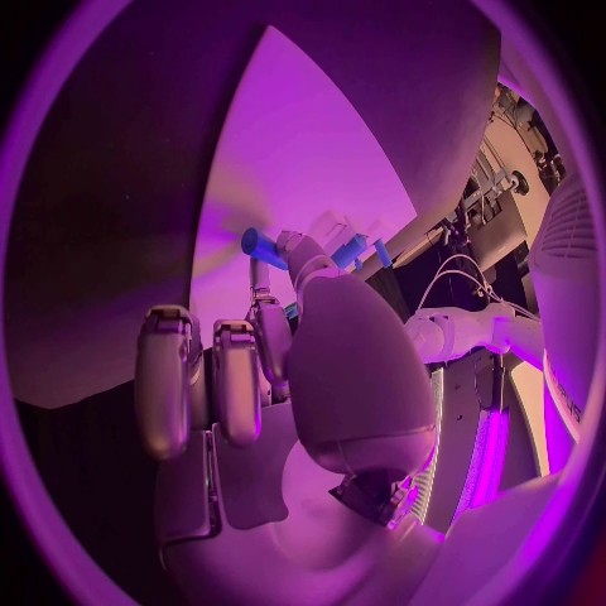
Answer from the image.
* **the surface at (340, 172) observed depth:** 4.3 inches.
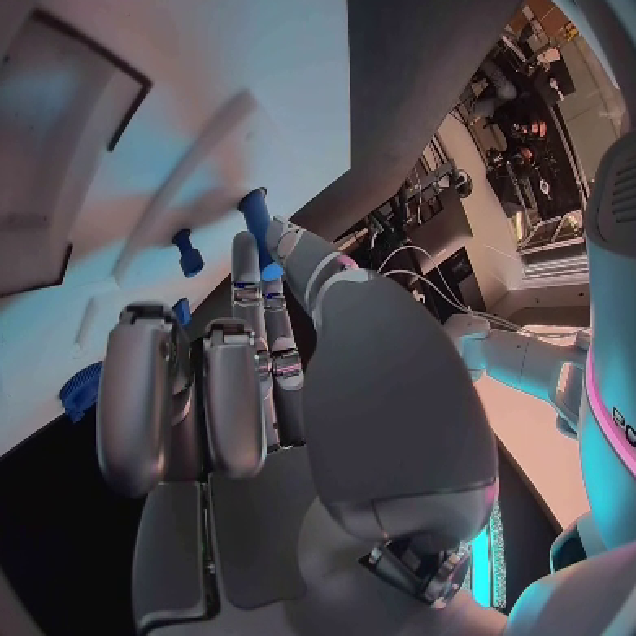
* **the surface at (139, 277) observed depth:** 4.3 inches.
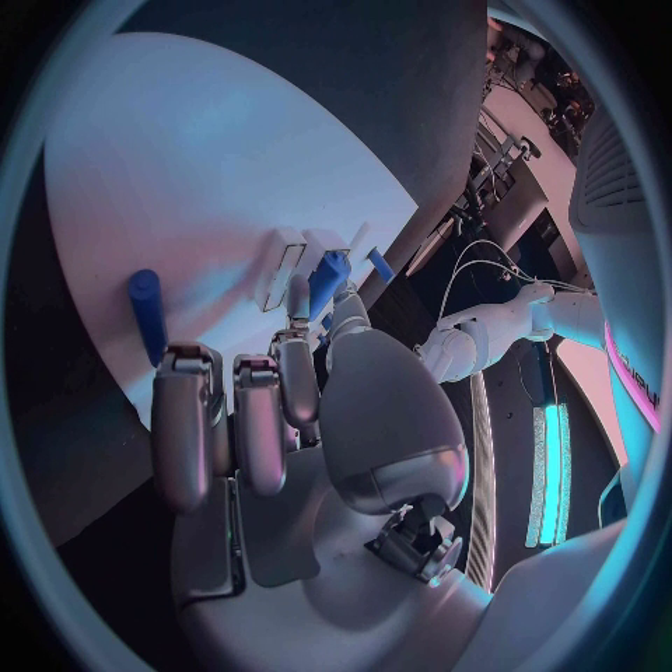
* **the surface at (465, 403) observed depth:** 84.4 inches.
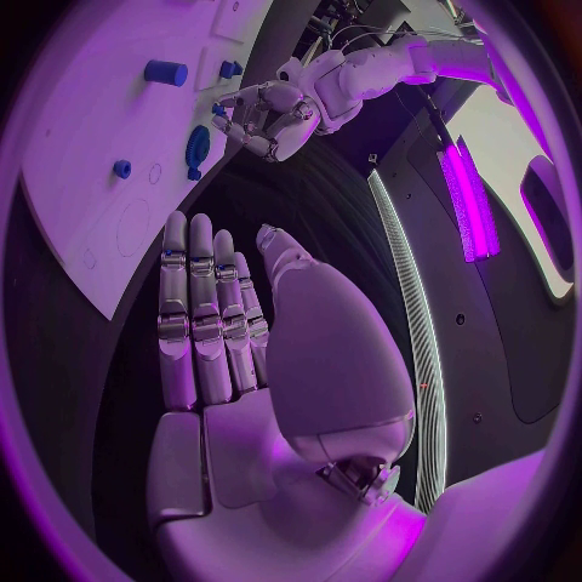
* **the surface at (148, 215) observed depth:** 6.7 inches.
